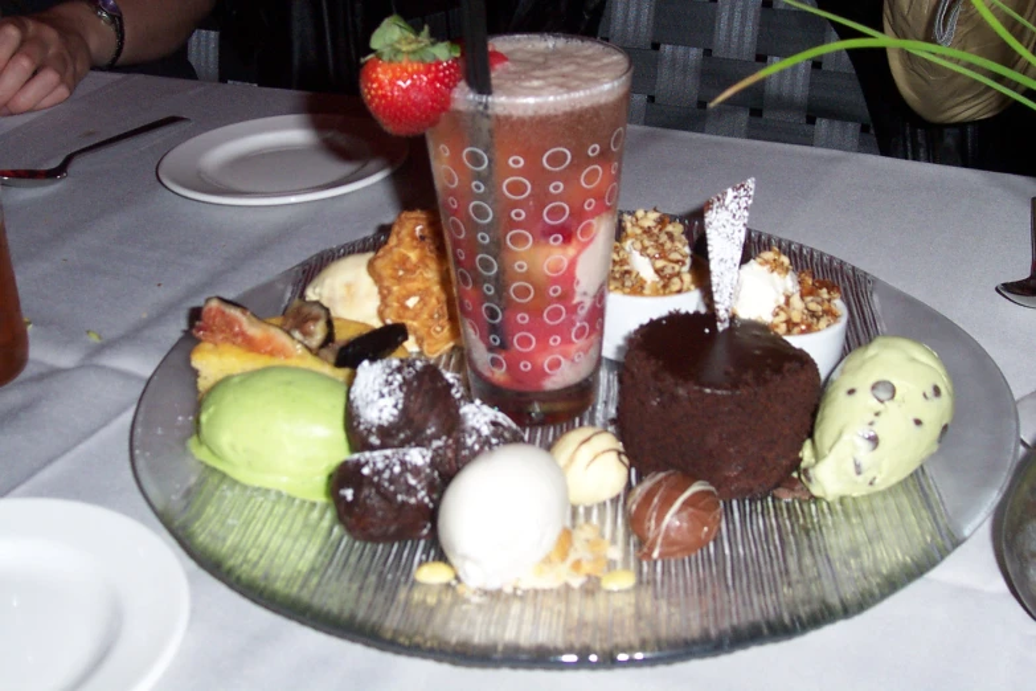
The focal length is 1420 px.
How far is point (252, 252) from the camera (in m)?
0.777
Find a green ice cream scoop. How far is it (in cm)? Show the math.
Position in the image: (275, 429)
Edges: (197, 421), (345, 437)
Size in pixels = √((345 − 197)² + (437 − 421)²) = 149 px
Real size ≈ 5.9 cm
Depth = focal length × real size / size in pixels = 1420 × 5.9 / 149 = 56.2 cm
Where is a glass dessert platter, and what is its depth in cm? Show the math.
Position in the image: (594, 621)
Edges: (184, 548), (998, 495)
Size in pixels = √((998 − 184)² + (548 − 495)²) = 816 px
Real size ≈ 29.9 cm
Depth = focal length × real size / size in pixels = 1420 × 29.9 / 816 = 52.0 cm
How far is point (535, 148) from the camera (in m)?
0.538
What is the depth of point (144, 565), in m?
0.525
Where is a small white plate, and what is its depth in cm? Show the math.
Position in the image: (281, 159)
Edges: (159, 172), (405, 148)
Size in pixels = √((405 − 159)² + (172 − 148)²) = 247 px
Real size ≈ 15.2 cm
Depth = focal length × real size / size in pixels = 1420 × 15.2 / 247 = 87.4 cm
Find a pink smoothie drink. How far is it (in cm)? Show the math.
Position in the image: (533, 217)
Edges: (523, 421), (544, 35)
Size in pixels = √((544 − 523)² + (421 − 35)²) = 387 px
Real size ≈ 15.3 cm
Depth = focal length × real size / size in pixels = 1420 × 15.3 / 387 = 56.1 cm
